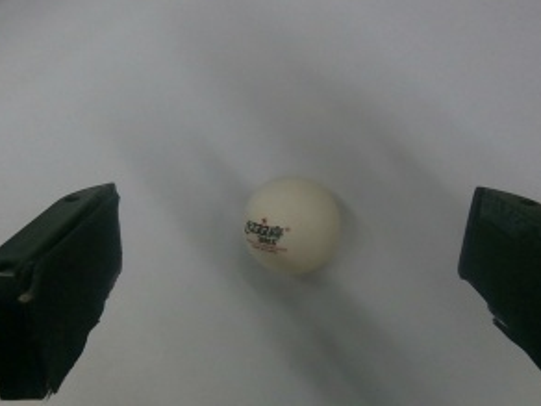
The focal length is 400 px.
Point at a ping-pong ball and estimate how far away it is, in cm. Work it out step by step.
Location: (291, 212)
Endpoints: (292, 178), (292, 273)
Size in pixels = 273 - 178 = 95 px
True size ≈ 3.7 cm
Distance = focal length · true size / size in pixels = 400 · 3.7 / 95 = 15.6 cm
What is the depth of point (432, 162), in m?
0.197
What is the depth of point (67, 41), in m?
0.216
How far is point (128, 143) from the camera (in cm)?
20.0
